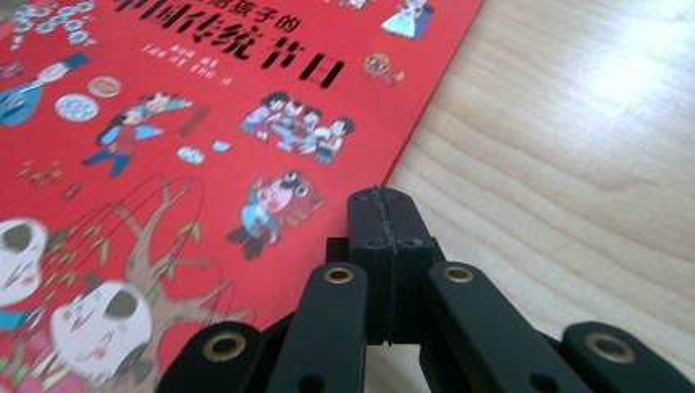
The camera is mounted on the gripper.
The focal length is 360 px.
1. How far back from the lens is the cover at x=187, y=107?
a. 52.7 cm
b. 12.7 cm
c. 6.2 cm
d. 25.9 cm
b.
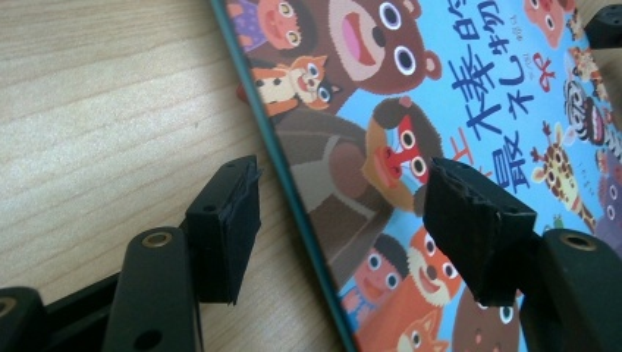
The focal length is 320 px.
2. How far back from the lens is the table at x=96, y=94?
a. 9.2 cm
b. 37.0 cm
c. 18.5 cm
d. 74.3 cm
a.
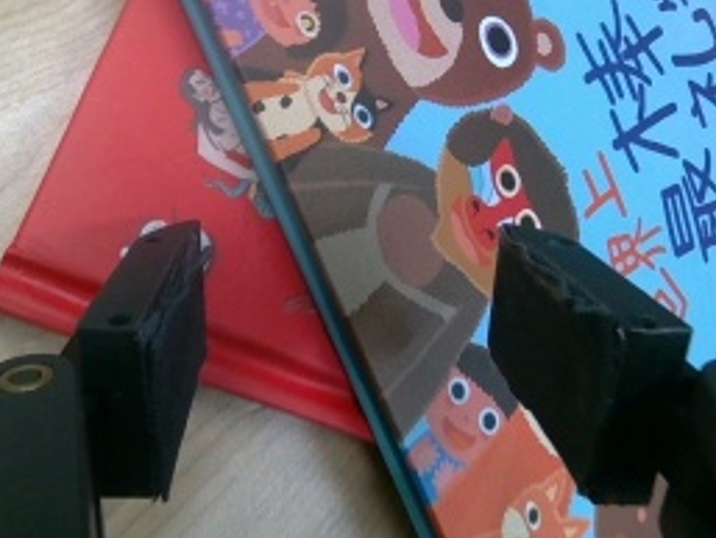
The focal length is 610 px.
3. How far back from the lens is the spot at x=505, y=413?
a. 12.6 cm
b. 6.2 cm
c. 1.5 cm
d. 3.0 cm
a.
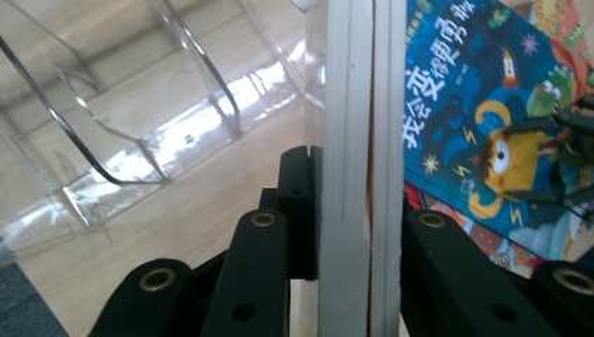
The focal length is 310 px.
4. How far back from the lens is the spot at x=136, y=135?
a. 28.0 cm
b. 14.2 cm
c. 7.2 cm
a.
